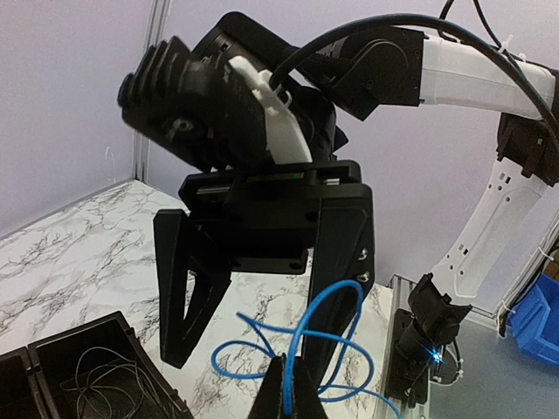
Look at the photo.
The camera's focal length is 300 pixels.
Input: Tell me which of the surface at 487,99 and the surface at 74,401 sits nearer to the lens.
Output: The surface at 487,99.
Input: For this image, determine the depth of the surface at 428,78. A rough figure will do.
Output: 18 cm.
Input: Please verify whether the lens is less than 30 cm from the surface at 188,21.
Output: No.
